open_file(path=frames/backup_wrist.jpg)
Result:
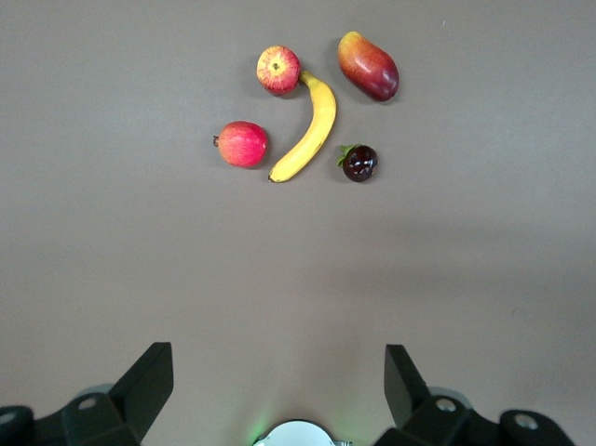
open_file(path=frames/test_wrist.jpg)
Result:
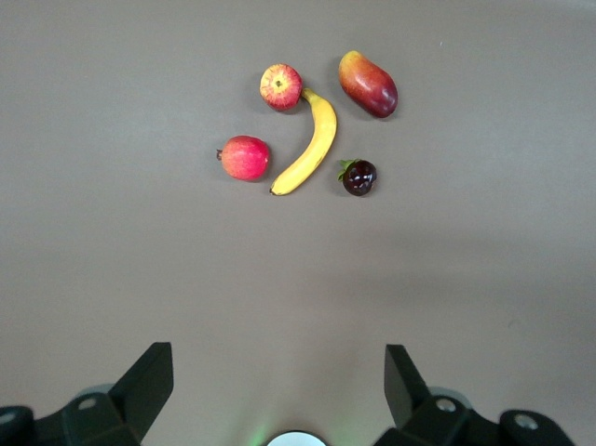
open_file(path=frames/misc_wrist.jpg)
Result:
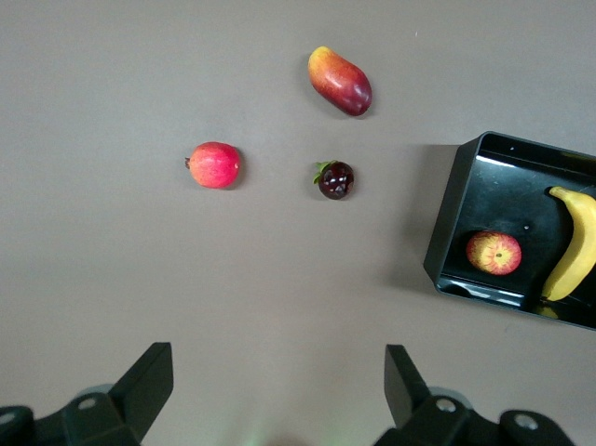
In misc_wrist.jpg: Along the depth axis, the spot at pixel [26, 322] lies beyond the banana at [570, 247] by 0.09 m.
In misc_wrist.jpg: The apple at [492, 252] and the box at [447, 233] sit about 0.09 m from each other.
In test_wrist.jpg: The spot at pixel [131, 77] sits 0.64 m from the camera.
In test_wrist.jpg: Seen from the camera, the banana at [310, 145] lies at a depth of 0.61 m.
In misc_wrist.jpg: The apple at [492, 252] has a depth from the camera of 0.56 m.
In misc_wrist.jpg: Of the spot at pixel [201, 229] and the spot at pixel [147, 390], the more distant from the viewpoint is the spot at pixel [201, 229].
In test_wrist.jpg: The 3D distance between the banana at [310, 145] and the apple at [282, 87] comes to 0.10 m.
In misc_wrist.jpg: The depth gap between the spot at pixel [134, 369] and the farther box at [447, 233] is 0.41 m.
